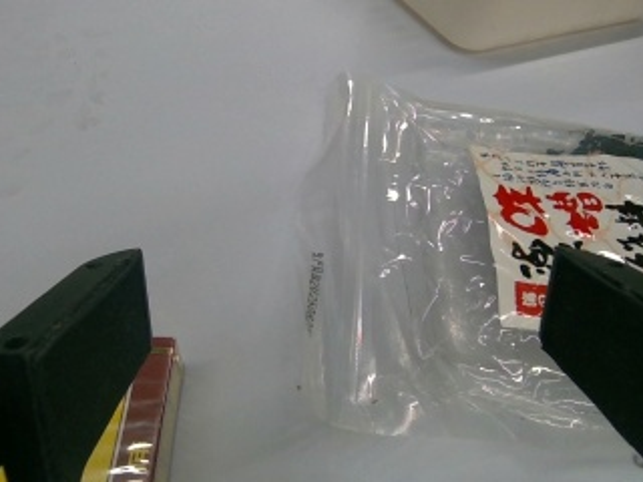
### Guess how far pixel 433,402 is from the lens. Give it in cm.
I'd estimate 16.4cm.

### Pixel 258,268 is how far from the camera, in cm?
Close to 18.8cm.

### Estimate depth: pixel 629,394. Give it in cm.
I'd say 7.4cm.

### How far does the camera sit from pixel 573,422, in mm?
It's roughly 167mm from the lens.

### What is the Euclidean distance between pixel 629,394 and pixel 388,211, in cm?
Roughly 15.0cm.

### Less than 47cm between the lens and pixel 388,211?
Yes.

